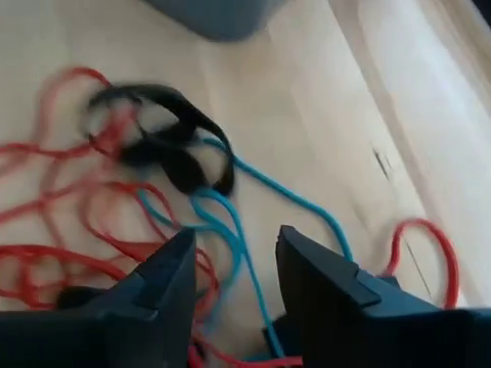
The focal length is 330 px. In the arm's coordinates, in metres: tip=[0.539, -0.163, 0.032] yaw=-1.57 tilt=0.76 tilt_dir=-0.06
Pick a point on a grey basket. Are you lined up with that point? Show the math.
Grey basket: at (225, 19)
Spot straight below the gripper: (230, 260)
Gap right in the picture ~ -0.002 m
Gap up in the picture ~ 0.121 m
Picture right, in the arm's axes = (cos(yaw), sin(yaw)) = (cos(-1.57), sin(-1.57)) = (0.001, -1.000)
Picture up, in the arm's axes = (-sin(yaw), cos(yaw)) = (1.000, 0.001)
Move = gap right * picture right + gap up * picture up = -0.002 * (0.001, -1.000) + 0.121 * (1.000, 0.001) = (0.121, 0.002) m
Target = tip + move = (0.539, -0.163) + (0.121, 0.002) = (0.660, -0.161) m
Distance to move = sqrt(0.121**2 + 0.002**2) = 0.121 m
Lined up (within 0.02 m)? 0.121 >= 0.02, so no
